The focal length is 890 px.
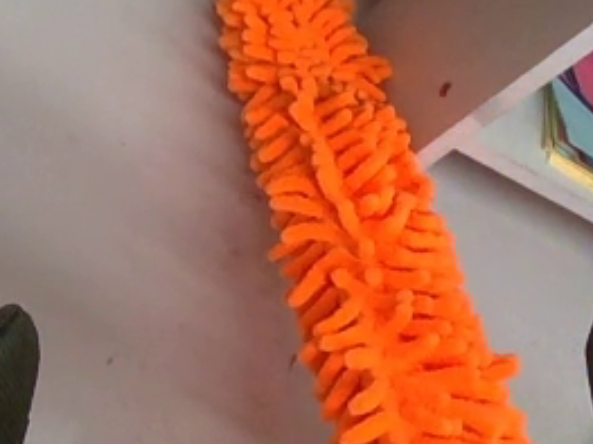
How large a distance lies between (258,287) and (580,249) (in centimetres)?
26.4

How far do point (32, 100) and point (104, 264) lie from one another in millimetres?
91

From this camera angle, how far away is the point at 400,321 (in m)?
0.338

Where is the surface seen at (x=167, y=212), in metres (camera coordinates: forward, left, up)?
(0.453, 0.065, 0.005)

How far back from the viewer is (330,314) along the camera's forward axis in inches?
13.67

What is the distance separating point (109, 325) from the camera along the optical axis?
1.353ft

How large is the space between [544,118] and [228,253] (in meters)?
0.174

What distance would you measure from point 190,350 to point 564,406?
251mm

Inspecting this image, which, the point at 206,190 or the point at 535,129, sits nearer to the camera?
the point at 535,129

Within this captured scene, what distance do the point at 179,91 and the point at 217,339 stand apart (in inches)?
5.55

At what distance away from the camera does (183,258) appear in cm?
44.7

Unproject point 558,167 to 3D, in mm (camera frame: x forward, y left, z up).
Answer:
(434, -129, 27)

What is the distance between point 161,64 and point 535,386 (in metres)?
0.293

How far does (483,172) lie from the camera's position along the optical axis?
593 mm

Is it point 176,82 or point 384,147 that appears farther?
point 176,82

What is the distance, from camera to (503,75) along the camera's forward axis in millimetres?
378

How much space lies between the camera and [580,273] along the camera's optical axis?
602 mm

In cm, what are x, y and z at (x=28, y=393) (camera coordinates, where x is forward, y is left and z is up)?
(14.6, 4.4, -2.8)

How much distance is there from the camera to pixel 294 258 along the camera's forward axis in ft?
1.252

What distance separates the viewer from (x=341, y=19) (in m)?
0.471

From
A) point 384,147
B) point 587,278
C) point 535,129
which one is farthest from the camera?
point 587,278

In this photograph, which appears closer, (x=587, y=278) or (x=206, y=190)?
(x=206, y=190)

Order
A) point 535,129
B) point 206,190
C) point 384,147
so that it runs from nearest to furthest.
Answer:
point 384,147 < point 535,129 < point 206,190
